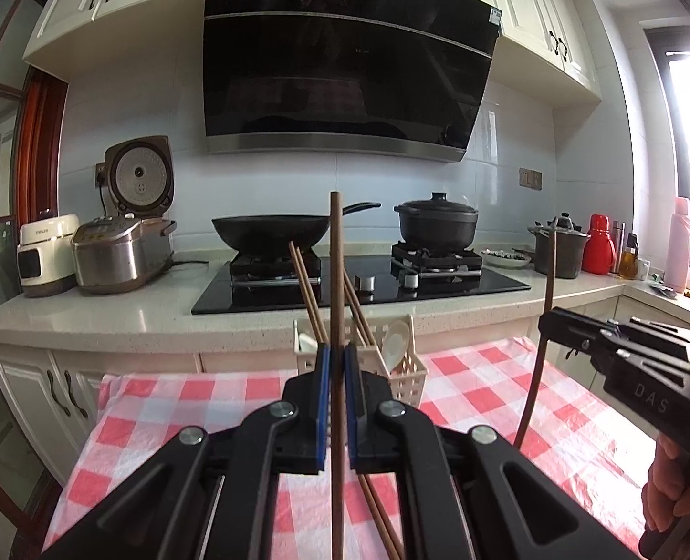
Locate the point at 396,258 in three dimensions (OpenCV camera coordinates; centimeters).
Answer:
(15.8, -6.7, 89.7)

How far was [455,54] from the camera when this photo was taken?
691 mm

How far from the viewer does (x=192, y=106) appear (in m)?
0.81

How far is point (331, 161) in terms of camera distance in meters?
0.99

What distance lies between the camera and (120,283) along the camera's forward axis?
572 mm

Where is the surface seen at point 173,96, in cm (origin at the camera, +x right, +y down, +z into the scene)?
(-60.9, -66.4, 77.3)

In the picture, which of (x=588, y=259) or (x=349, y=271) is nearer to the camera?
(x=349, y=271)

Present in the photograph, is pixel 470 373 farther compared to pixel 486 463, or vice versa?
pixel 470 373

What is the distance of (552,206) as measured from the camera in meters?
1.28

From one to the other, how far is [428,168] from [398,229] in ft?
0.91

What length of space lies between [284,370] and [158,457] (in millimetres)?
461

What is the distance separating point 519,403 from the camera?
0.39 meters

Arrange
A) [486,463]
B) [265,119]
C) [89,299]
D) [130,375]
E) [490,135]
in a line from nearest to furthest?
[486,463] < [130,375] < [89,299] < [265,119] < [490,135]

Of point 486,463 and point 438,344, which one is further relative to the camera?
point 438,344

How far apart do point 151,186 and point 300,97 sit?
55.1 centimetres

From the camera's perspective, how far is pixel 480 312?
0.55 metres

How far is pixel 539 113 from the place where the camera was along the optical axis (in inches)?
44.19

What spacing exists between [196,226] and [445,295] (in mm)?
839

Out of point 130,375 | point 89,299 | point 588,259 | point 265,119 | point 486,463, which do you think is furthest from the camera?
point 588,259

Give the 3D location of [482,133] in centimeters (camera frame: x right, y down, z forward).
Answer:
(61.2, -65.0, 109.1)

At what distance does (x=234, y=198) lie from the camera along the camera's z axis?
94.3 centimetres

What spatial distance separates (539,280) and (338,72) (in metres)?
0.87

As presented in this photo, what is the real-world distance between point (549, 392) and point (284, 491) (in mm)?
450
